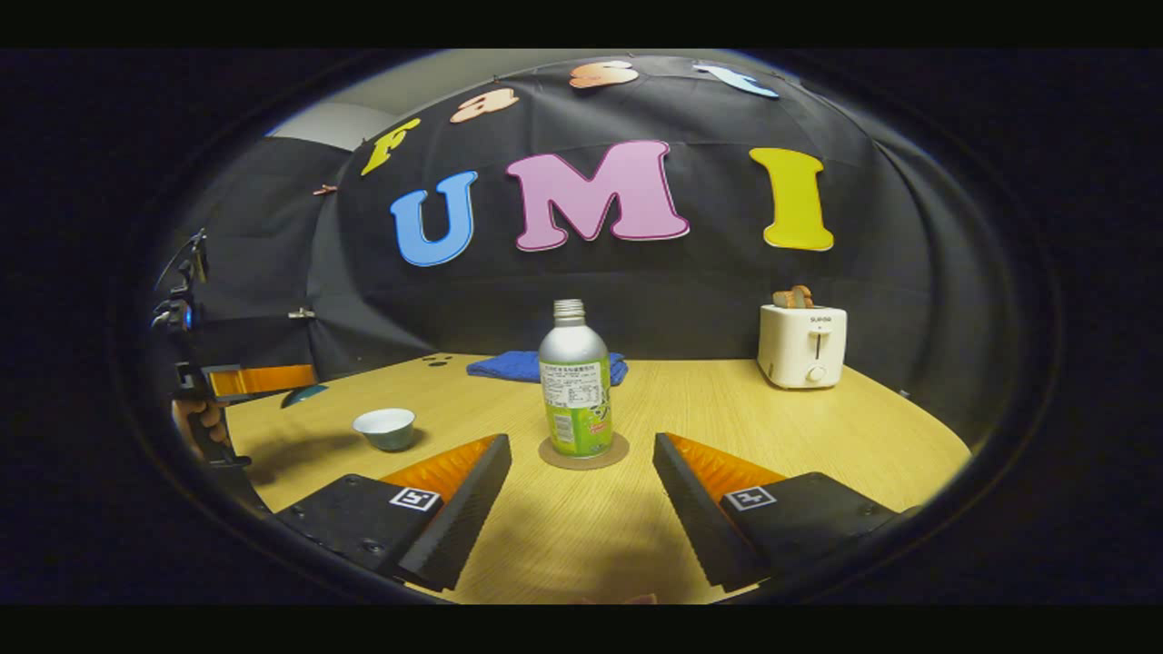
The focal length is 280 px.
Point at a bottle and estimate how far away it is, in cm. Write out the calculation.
Pixel: (571, 355)
Edge pixels: (540, 380), (610, 376)
Span in pixels = sqrt((610 - 540)^2 + (380 - 376)^2) = 70 px
True span ≈ 6.3 cm
Distance from the camera = focal length * true span / span in pixels = 280 * 6.3 / 70 = 25.2 cm
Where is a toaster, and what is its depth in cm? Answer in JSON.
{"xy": [801, 332], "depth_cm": 31.5}
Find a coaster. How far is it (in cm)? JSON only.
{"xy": [620, 448], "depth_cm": 27.1}
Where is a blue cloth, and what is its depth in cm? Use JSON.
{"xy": [514, 366], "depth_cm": 55.4}
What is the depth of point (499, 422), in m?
0.342
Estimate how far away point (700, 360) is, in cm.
58.1
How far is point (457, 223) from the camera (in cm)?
58.2
